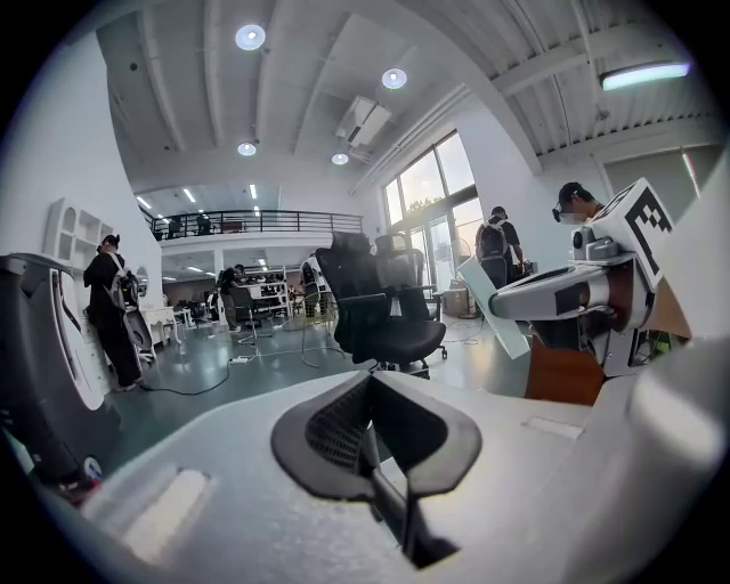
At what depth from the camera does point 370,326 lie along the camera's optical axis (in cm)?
115.1

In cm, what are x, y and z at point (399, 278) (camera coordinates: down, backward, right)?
(-7.5, -132.9, 25.6)

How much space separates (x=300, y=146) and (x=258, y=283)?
4.846 meters

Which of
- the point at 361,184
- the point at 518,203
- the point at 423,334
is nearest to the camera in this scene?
the point at 423,334

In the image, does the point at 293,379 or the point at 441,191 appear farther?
the point at 441,191

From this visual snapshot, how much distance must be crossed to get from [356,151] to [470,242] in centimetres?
454.7

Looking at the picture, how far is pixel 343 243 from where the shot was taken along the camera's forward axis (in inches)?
44.40

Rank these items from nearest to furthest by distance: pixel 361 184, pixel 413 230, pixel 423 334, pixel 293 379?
1. pixel 423 334
2. pixel 293 379
3. pixel 413 230
4. pixel 361 184

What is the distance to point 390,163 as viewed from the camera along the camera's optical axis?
191.82 inches

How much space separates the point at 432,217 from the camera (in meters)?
4.313

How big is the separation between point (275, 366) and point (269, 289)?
4522 mm

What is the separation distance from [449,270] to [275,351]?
4.109 metres

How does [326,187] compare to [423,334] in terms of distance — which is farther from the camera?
[326,187]

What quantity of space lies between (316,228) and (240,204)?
384.7 centimetres

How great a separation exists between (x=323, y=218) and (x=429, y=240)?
3.828 metres

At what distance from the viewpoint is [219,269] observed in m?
4.161

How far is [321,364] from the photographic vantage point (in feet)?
5.501

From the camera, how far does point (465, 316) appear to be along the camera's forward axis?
283.8cm

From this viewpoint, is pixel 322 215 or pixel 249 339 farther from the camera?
pixel 322 215

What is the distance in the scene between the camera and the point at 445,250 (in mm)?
4202

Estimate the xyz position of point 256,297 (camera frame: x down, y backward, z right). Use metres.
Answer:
(0.208, -3.673, -2.633)

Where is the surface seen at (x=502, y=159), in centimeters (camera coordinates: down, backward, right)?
(-245.5, -228.5, 256.2)

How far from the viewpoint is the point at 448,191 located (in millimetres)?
3809
